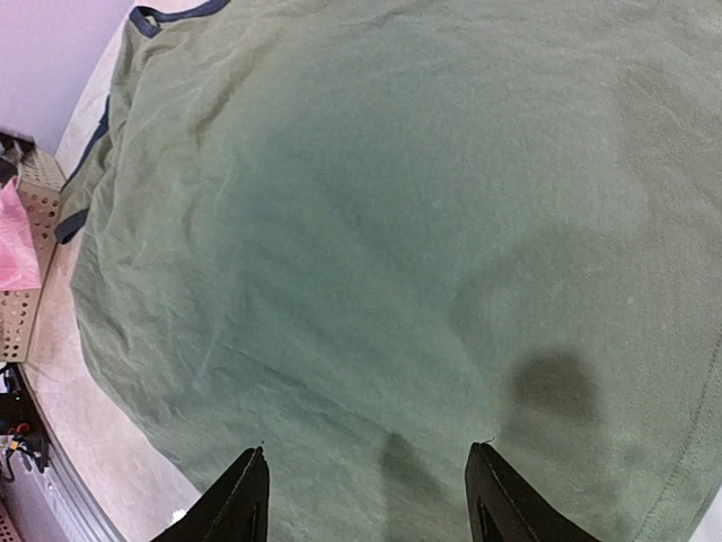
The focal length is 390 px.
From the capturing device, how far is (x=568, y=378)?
151mm

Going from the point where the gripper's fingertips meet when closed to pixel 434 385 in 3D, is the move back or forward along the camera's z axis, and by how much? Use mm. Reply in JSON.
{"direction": "forward", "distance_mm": 83}

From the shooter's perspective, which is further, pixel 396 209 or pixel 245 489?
pixel 396 209

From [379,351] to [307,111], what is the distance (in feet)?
0.52

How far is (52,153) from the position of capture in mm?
479

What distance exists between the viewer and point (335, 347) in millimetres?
201

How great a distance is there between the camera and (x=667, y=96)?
0.14 metres

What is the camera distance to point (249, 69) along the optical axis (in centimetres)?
27.1

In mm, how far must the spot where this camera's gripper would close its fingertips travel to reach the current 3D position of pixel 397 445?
93

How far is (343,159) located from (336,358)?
0.11 m

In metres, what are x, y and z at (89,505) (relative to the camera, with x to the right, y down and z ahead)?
(-0.302, 0.260, 0.294)

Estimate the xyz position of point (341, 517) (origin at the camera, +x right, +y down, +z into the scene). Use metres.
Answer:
(-0.012, 0.137, 0.183)

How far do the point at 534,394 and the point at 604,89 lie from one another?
159mm

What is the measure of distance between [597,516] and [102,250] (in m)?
0.39

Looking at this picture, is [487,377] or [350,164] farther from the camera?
[350,164]

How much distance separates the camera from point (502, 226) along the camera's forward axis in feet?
0.57

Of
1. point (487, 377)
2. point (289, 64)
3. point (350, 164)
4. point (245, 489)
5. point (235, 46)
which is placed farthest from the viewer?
point (235, 46)

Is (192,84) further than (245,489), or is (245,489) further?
(192,84)

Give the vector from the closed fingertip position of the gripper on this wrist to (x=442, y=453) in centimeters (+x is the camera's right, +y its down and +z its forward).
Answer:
(3.7, 3.6, 7.5)

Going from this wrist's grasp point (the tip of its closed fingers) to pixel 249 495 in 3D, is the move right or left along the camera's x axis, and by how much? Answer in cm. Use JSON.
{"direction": "left", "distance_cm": 2.8}

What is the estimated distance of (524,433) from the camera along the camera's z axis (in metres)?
0.15

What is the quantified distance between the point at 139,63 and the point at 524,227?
16.19 inches

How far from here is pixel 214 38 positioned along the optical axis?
30.4 centimetres

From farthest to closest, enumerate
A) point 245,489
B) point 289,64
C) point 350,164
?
1. point 289,64
2. point 350,164
3. point 245,489

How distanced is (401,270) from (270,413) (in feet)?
0.37

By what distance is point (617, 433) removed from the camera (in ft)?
0.45

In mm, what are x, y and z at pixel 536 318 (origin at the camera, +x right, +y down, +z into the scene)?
(79, 22, 162)
